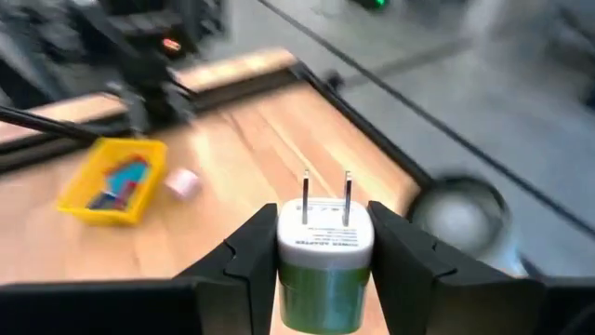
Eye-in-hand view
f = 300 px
| the point at [498, 197] camera depth | 30.9 cm |
| viewer distance to the point at [248, 264] | 6.4 cm |
| the point at [111, 115] vs the point at [510, 157] nearer | the point at [111, 115] |
| the point at [358, 190] camera range | 54.7 cm |
| the point at [414, 216] depth (from camera) | 36.5 cm |
| range the point at [414, 216] to the point at [243, 213] | 27.3 cm |
| the point at [243, 213] observed depth | 50.7 cm |
| spatial distance the point at [510, 157] to the point at [498, 197] | 189.1 cm |
